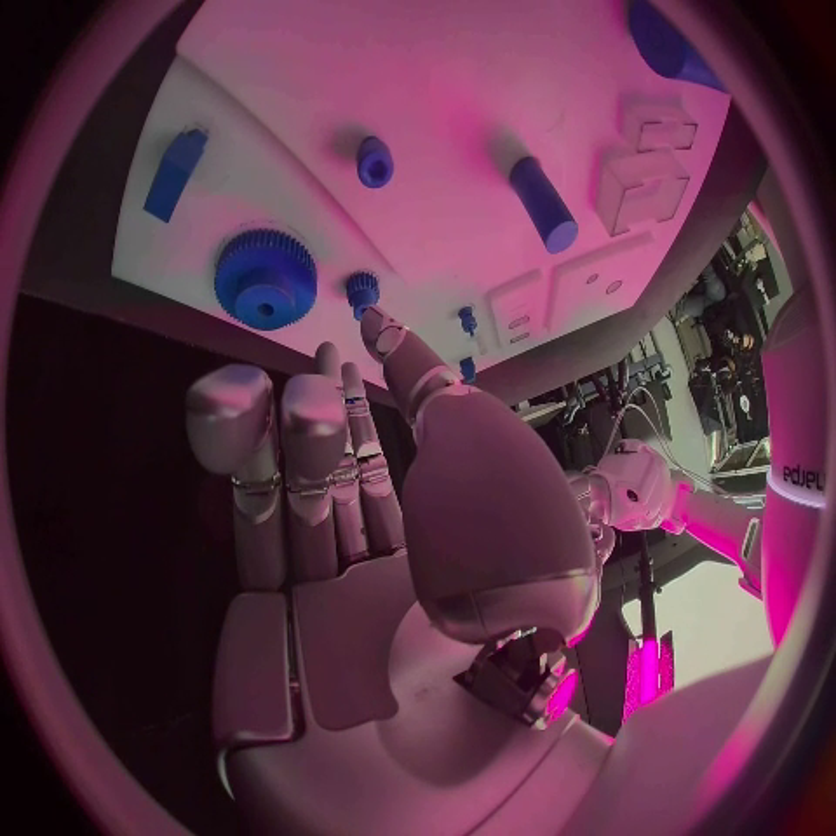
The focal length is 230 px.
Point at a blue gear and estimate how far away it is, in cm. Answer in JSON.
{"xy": [265, 281], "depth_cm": 9.8}
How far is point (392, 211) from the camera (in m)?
0.094
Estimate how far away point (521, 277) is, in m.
0.170
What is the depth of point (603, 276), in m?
0.167
